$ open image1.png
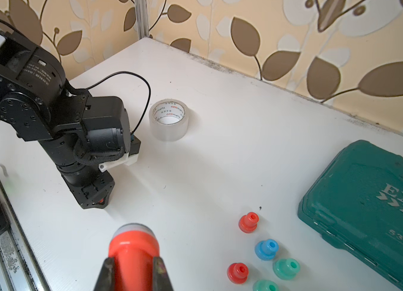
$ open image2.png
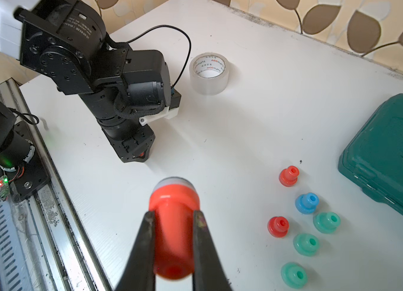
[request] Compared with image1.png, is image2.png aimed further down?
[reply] yes
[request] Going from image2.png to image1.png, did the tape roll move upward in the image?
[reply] no
